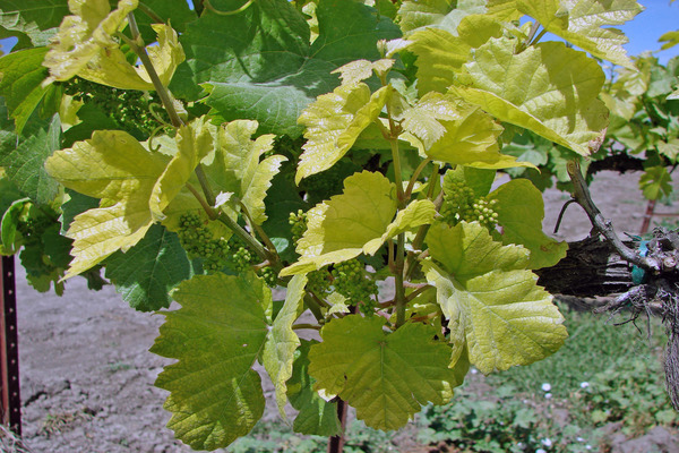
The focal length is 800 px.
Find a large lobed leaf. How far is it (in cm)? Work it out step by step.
Position in the image: (214, 358)
Edges: (205, 449), (223, 274)
Size in pixels = √((223 − 205)² + (449 − 274)²) = 176 px
True size ≈ 11.6 cm
Depth = focal length × true size ÷ size in pixels = 800 × 11.6 ÷ 176 = 52.7 cm
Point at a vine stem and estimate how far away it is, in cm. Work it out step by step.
Position in the image: (603, 222)
Edges: (566, 164), (649, 270)
Size in pixels = √((649 − 566)² + (270 − 164)²) = 135 px
True size ≈ 10.5 cm
Depth = focal length × true size ÷ size in pixels = 800 × 10.5 ÷ 135 = 62.2 cm
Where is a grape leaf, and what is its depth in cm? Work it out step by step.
Position in the image: (539, 91)
Edges: (465, 65), (607, 116)
Size in pixels = √((607 − 465)² + (116 − 65)²) = 151 px
True size ≈ 9.8 cm
Depth = focal length × true size ÷ size in pixels = 800 × 9.8 ÷ 151 = 51.9 cm
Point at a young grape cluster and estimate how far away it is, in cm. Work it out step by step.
Position in the image: (118, 104)
Edges: (65, 83), (168, 120)
Size in pixels = √((168 − 65)² + (120 − 83)²) = 109 px
True size ≈ 8.5 cm
Depth = focal length × true size ÷ size in pixels = 800 × 8.5 ÷ 109 = 62.4 cm
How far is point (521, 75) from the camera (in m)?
0.520
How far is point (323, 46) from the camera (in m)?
0.630
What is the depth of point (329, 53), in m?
0.627
